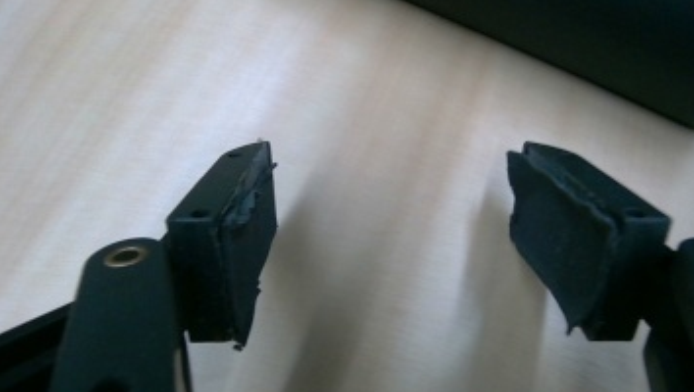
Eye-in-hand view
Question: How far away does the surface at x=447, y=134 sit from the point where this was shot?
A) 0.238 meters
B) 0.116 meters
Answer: B)

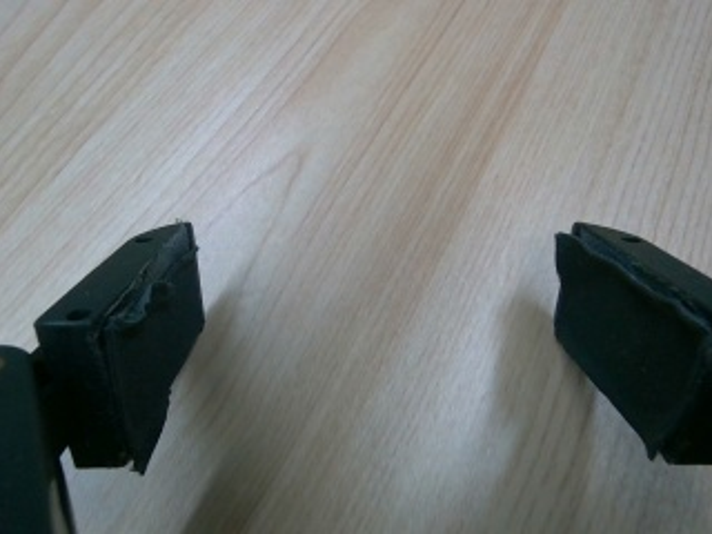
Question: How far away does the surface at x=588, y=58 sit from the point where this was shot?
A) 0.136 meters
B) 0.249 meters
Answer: A)

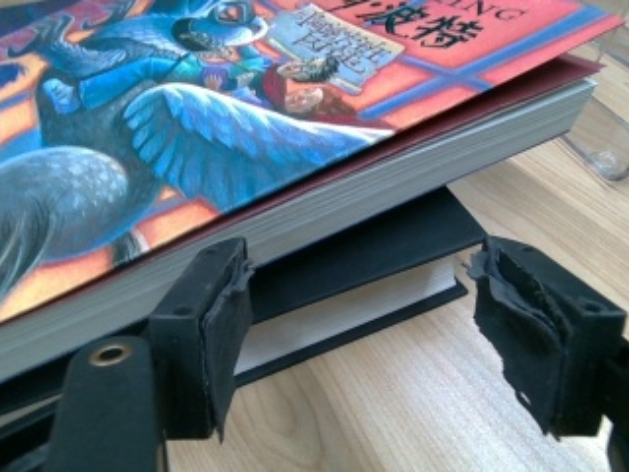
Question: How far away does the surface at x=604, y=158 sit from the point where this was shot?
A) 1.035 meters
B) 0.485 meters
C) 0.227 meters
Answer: C)

